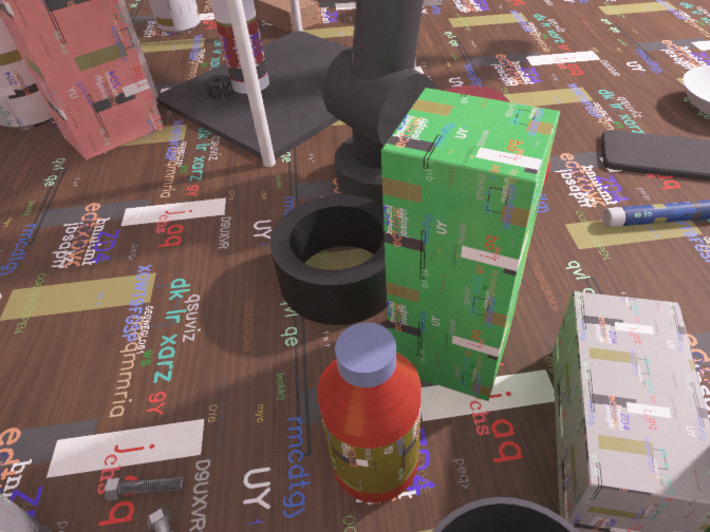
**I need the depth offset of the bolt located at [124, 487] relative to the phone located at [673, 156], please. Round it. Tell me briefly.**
-8 in.

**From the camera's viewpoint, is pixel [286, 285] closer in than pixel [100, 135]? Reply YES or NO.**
YES

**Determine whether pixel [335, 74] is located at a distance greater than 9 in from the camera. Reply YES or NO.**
YES

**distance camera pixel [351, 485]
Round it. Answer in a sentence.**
I'd estimate 13 in.

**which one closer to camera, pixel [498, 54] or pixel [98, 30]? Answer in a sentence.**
Pixel [98, 30] sits closer.

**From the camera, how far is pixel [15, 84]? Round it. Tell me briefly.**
Looks like 25 in.

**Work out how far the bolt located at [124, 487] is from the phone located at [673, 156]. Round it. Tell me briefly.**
23 in

